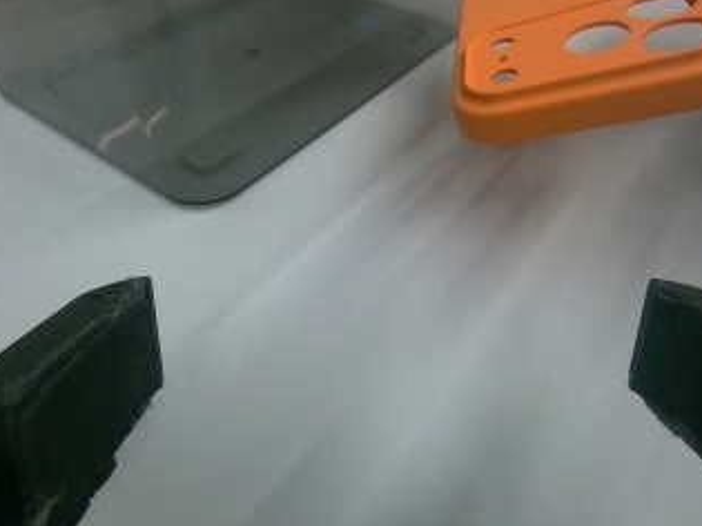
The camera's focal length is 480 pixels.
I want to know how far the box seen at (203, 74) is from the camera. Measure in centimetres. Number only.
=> 26.3
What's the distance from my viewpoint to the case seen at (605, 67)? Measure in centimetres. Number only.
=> 12.2
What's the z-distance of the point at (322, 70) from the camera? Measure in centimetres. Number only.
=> 26.9
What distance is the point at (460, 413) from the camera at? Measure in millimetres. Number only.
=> 141
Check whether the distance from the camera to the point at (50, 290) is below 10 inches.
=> Yes.
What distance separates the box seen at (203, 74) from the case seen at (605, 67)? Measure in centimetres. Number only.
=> 20.9
